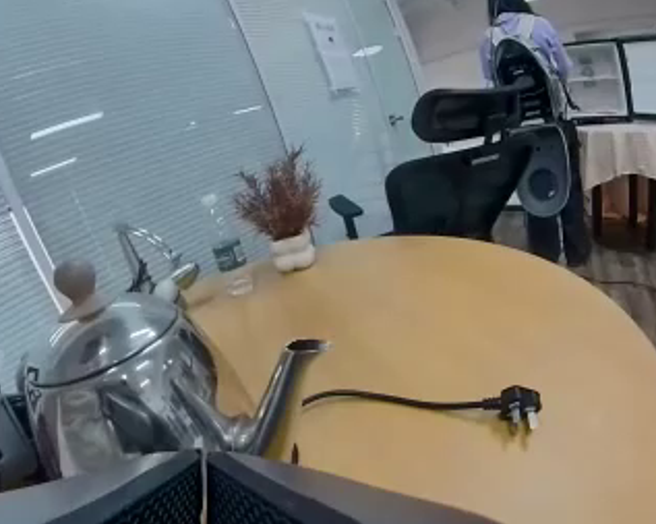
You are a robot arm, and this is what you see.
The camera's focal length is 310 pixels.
What's the depth to the spot at pixel (290,307) (cm)?
Answer:
57
What's the depth to the spot at pixel (212,114) (cm)?
Answer:
106
What's the depth to the spot at pixel (319,50) (cm)?
Answer:
162
What's the depth to the spot at pixel (373,446) (cm)?
Answer:
27
What's the depth to the spot at pixel (450,431) (cm)?
Answer:
27
What's the depth to the spot at pixel (369,413) (cm)?
Answer:
31
